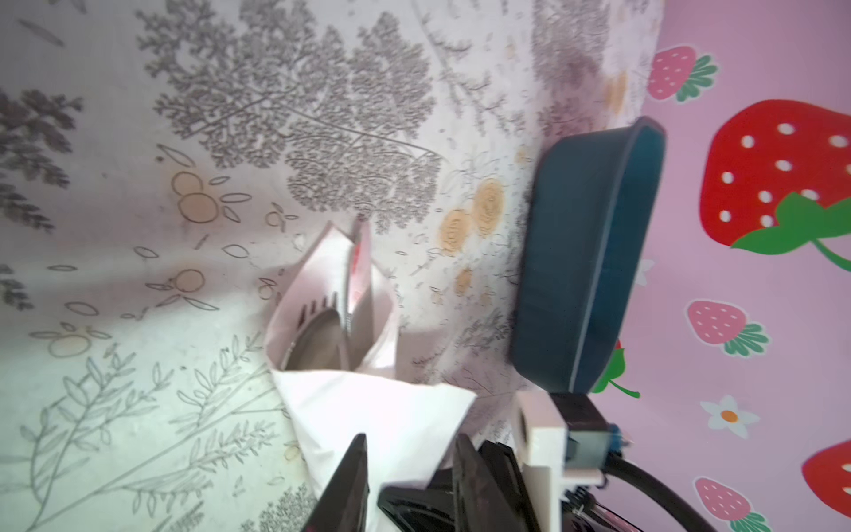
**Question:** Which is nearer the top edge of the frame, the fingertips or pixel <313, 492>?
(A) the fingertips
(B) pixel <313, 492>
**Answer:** A

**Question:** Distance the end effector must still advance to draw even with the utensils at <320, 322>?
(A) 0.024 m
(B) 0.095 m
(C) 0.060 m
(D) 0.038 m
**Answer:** C

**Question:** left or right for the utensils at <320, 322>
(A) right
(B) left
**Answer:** B

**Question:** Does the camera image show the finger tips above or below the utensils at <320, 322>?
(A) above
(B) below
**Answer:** B

